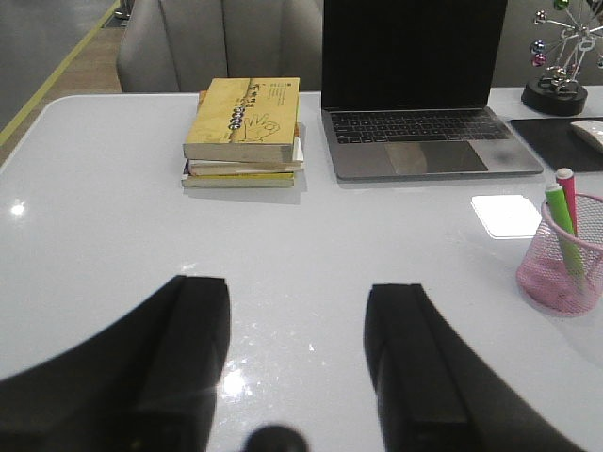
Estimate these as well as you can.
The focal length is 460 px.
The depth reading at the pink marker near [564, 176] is 0.451 m.
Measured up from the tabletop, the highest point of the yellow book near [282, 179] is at 0.017 m.
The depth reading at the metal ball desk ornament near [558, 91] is 0.825 m.
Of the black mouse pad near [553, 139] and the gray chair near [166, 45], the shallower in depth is the black mouse pad.
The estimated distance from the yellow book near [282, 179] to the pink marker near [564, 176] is 0.335 m.
